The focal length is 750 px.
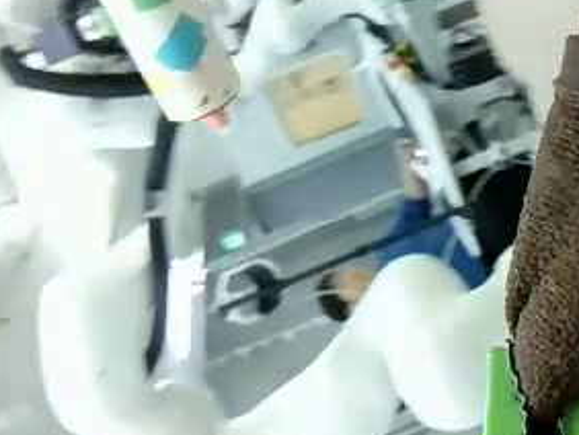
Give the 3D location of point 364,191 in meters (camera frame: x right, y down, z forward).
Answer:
(0.535, -0.183, 5.374)

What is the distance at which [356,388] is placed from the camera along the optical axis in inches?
28.70

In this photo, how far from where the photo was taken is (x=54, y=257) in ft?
11.67

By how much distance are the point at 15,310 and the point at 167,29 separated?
2.94 meters

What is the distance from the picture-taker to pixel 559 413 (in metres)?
0.12

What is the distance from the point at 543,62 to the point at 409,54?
1568mm

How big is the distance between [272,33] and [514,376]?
1.96 meters

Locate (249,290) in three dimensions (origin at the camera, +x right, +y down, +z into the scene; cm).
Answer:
(-13.0, 23.0, 236.5)

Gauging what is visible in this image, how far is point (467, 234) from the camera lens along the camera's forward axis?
227.1cm

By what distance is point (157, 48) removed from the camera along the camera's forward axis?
1.125ft

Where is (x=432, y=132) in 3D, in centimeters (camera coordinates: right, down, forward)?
(42.0, -25.2, 218.1)

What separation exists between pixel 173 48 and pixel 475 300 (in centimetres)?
44.7

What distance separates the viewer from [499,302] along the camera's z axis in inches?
26.88

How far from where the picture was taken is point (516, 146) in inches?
87.79

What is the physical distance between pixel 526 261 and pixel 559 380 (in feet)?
0.08

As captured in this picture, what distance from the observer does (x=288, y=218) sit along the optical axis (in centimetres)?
539.2

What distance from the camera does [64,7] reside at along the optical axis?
1.764ft
